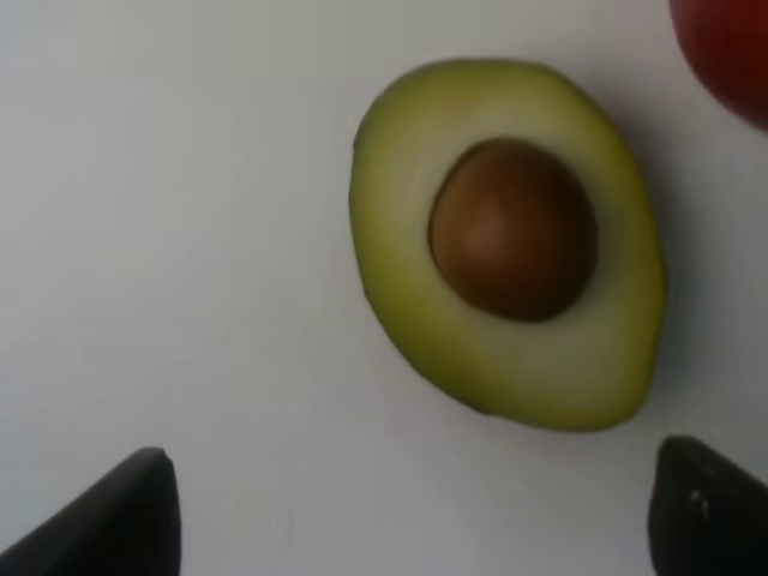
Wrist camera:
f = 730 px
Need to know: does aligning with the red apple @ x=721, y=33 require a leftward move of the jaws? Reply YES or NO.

NO

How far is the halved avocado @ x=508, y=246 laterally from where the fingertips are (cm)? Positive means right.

2.1

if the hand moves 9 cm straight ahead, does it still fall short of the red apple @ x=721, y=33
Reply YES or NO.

NO

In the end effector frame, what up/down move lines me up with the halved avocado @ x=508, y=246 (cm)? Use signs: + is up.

2.5

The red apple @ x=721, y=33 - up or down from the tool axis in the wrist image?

up

